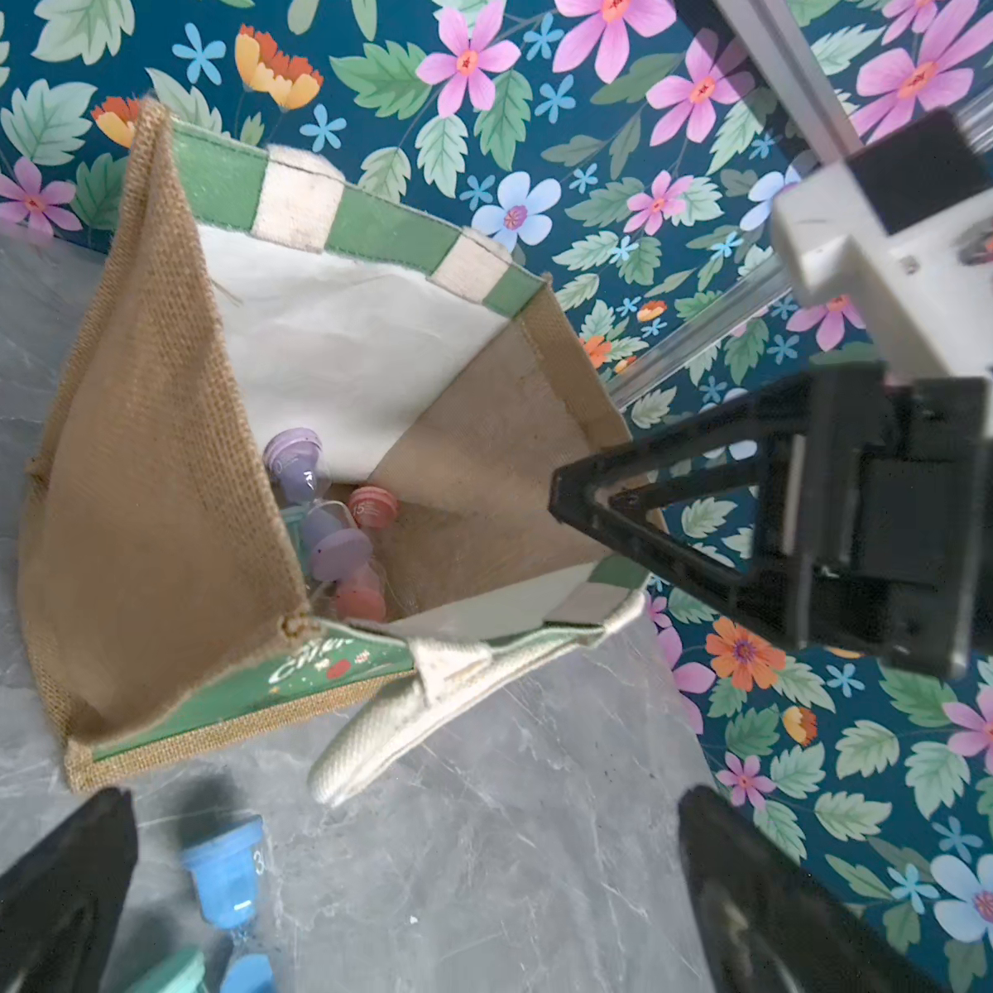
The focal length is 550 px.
The arm's lateral step to align the jaws with the bag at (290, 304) is 6.6 cm to the left.
The forward offset of the bag from the gripper's fingertips along the gripper's axis is 23.9 cm.
In the wrist camera frame, the gripper points at the bag by going up.
